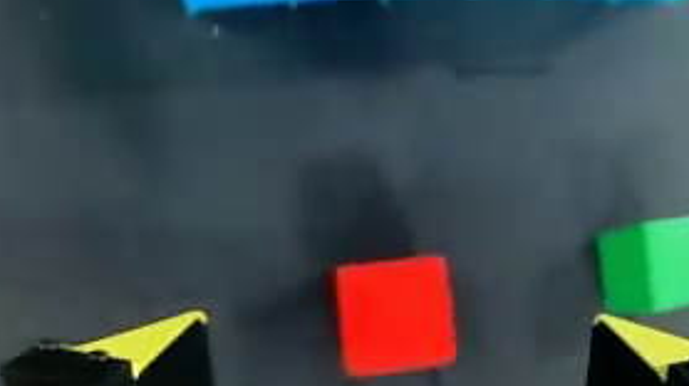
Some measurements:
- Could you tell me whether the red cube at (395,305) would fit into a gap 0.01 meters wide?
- No.
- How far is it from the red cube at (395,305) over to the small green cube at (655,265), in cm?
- I'd say 8.7 centimeters.
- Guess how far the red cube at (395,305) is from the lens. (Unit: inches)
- 5.3 inches, roughly.
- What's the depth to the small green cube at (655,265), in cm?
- Around 15.3 centimeters.
